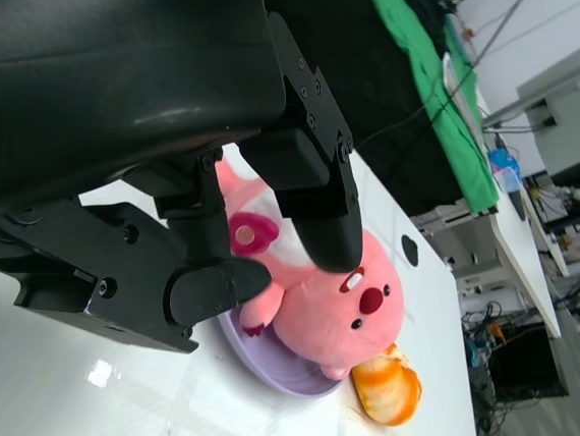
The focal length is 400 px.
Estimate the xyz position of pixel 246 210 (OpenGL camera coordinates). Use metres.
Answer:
(-0.029, 0.005, -0.272)

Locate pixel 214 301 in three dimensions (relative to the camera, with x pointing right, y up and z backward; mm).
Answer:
(-22, -24, -115)

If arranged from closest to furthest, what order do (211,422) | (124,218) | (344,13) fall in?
(124,218) → (211,422) → (344,13)

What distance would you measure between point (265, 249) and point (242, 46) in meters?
0.214

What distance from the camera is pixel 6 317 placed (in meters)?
0.208

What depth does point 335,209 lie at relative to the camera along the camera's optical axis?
0.139m

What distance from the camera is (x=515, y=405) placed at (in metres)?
2.689

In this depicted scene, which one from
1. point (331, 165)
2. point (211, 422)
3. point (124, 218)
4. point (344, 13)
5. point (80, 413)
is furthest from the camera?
point (344, 13)

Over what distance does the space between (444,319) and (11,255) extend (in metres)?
0.740

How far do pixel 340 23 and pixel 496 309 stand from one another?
2.563 metres

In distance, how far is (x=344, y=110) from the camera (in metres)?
0.905

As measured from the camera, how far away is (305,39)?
31.70 inches

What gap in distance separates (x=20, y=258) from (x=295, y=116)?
0.252 ft

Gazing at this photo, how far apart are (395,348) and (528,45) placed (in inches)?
84.82

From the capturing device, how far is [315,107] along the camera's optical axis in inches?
4.85

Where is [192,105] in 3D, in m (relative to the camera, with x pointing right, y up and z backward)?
(-0.016, 0.019, -0.067)

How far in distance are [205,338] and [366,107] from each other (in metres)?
0.720

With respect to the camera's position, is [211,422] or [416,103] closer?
[211,422]

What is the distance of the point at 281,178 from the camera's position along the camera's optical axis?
0.430 ft

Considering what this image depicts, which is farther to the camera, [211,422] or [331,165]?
[211,422]

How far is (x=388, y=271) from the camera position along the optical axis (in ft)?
1.091

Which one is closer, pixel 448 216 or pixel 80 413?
pixel 80 413

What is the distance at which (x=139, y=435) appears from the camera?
237 mm
